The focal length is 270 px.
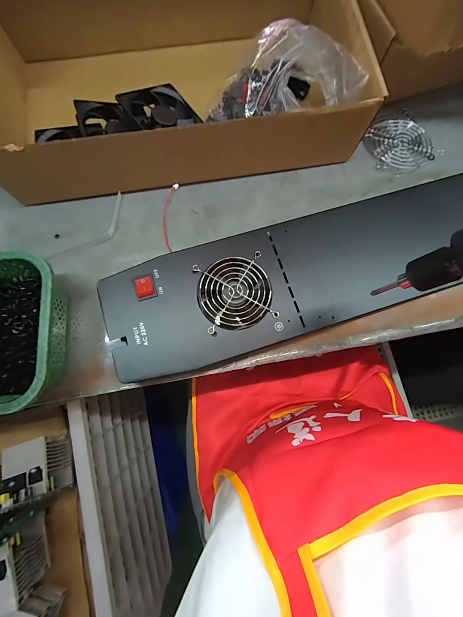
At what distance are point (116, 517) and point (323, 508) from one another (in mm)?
428

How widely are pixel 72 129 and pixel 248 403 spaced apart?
0.500 m

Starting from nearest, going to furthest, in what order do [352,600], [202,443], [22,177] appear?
[352,600] → [22,177] → [202,443]

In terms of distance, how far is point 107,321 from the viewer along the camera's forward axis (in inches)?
12.85

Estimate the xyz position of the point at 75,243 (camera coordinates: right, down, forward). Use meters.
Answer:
(-0.215, -0.090, 0.375)

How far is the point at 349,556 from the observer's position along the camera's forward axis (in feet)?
0.570

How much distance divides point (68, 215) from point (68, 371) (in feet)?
0.717

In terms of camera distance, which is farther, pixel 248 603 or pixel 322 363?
pixel 322 363

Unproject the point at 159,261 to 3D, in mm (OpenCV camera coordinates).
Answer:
(-91, -59, 345)

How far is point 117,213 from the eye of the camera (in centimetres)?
38.8

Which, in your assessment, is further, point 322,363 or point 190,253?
point 322,363

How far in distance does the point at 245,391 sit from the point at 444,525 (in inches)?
12.47

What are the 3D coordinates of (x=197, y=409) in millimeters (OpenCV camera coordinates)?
(-59, 177, 472)

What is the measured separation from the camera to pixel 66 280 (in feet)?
1.165

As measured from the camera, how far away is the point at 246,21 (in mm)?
517

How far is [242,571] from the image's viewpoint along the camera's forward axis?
0.632 feet

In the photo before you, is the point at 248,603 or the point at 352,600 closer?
the point at 352,600

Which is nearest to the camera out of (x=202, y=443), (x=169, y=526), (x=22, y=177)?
(x=22, y=177)

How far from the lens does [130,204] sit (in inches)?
15.46

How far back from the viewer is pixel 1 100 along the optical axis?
36.9cm

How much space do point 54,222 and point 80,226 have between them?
3.6 centimetres

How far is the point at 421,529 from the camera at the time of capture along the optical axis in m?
0.175
